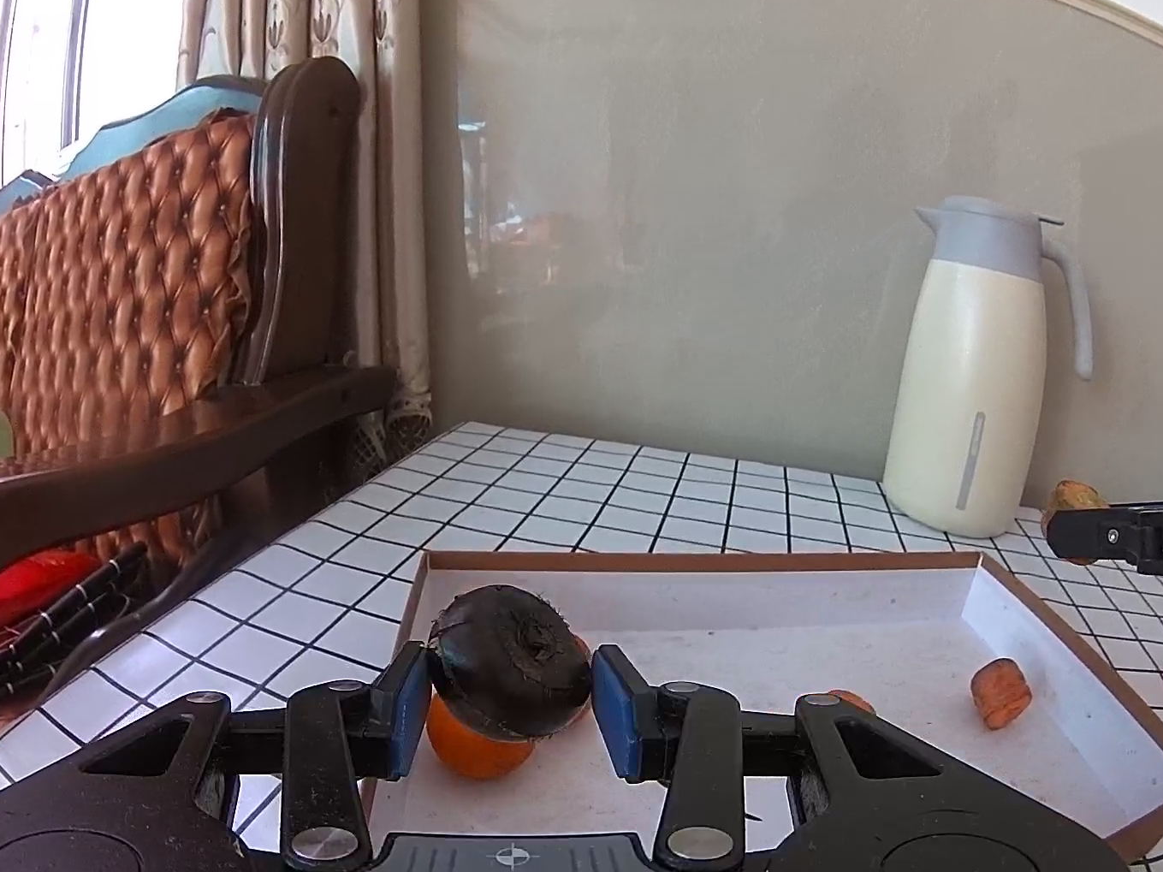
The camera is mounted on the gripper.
Which way would a fan aimed from the dark round fruit at column 506, row 664 at the cream thermos jug push the air, right or left as seen by the camera?
right
Nudging the cream thermos jug so it sits further from the image's vertical centre line means moving it which way, left or right?
right
Which direction, left or right, would you tug the shallow cardboard tray at column 900, row 630 to get it nearer the middle of the image?
left
